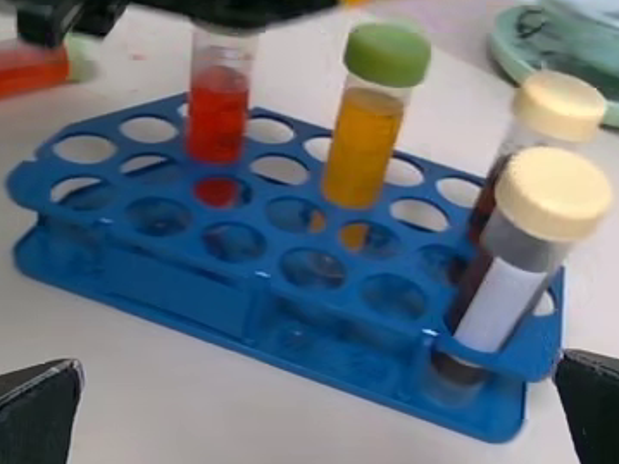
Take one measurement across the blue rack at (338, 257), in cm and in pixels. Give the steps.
Real span ≈ 23.9 cm
Edges: (38, 149), (559, 337)
Span in pixels = √((559 − 38)² + (337 − 149)²) = 554 px
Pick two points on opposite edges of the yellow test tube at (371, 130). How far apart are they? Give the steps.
Real span ≈ 7.9 cm
Edges: (356, 210), (393, 25)
Span in pixels = √((393 − 356)² + (210 − 25)²) = 189 px
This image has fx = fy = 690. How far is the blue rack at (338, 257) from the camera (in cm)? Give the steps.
Distance = focal length × real span ÷ span in pixels = 690 × 23.9 ÷ 554 = 29.8 cm
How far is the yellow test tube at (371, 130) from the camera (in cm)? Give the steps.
Distance = focal length × real span ÷ span in pixels = 690 × 7.9 ÷ 189 = 28.8 cm
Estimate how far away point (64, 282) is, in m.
0.308
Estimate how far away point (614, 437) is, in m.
0.084
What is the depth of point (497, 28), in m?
0.579
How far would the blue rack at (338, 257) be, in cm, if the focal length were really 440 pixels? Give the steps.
Distance = focal length × real span ÷ span in pixels = 440 × 23.9 ÷ 554 = 19.0 cm
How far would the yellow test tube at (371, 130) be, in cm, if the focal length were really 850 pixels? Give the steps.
Distance = focal length × real span ÷ span in pixels = 850 × 7.9 ÷ 189 = 35.5 cm
